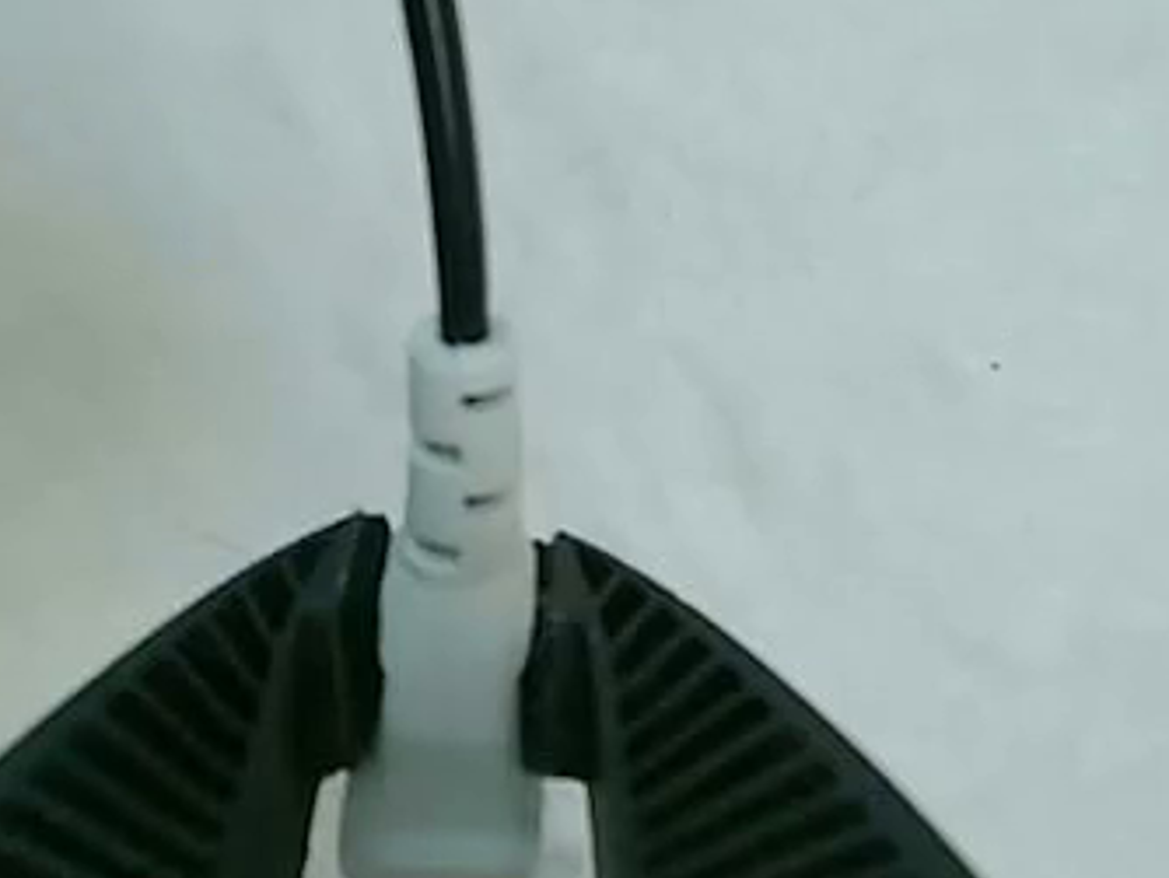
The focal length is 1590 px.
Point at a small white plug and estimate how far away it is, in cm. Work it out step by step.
Location: (446, 806)
Edges: (379, 617), (533, 617)
Span in the image = 533 - 379 = 154 px
Real span ~ 1.2 cm
Depth = focal length * real span / span in the image = 1590 * 1.2 / 154 = 12.4 cm
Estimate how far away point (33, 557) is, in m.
0.209
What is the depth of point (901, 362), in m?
0.191
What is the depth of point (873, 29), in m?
0.181
